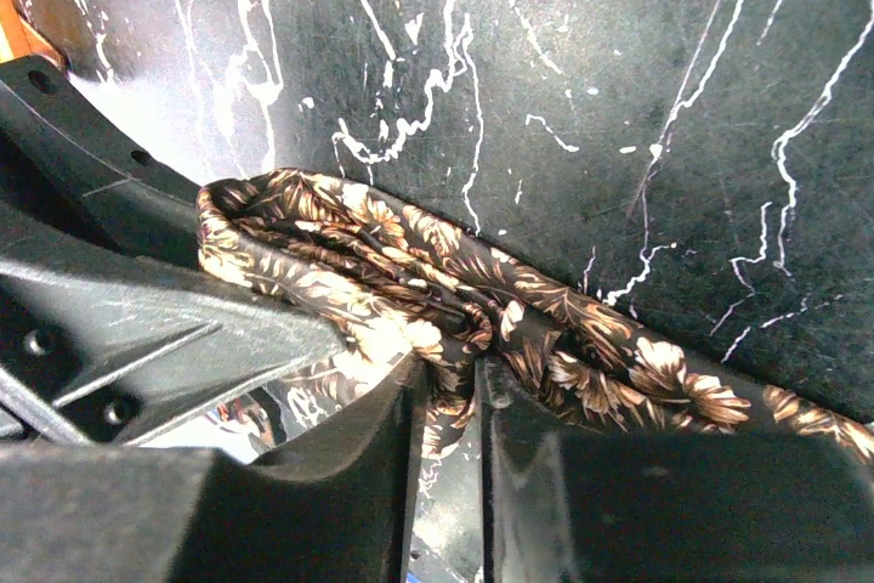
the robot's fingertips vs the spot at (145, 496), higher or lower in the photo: Higher.
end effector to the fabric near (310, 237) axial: 1.3 inches.
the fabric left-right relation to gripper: Left.
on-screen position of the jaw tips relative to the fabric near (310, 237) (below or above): Below.
